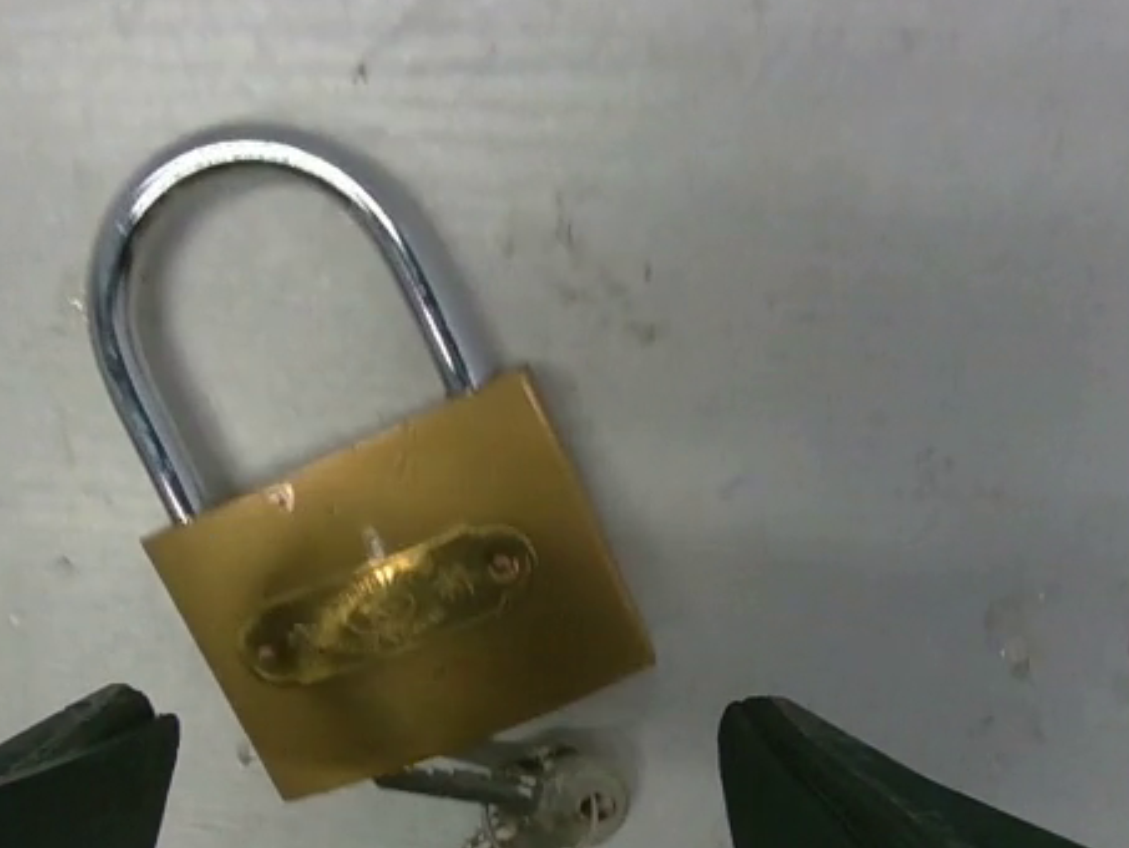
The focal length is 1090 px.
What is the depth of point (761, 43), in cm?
15.1
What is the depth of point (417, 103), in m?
0.158
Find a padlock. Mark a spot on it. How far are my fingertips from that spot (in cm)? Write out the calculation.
Where the fingertips would meet: pixel (438, 705), depth ≈ 14.9 cm
Padlock: pixel (400, 592), depth ≈ 16.6 cm
Ahead = object depth - fingertip depth = 16.6 - 14.9 = 1.7 cm
Right of the fingertips ≈ -0.6 cm
Down from the fingertips ≈ -1.5 cm
Distance = √(ahead² + right² + down²) = √(1.7² + (-0.6)² + (-1.5)²) = 2.3 cm
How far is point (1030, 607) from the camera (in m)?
0.171
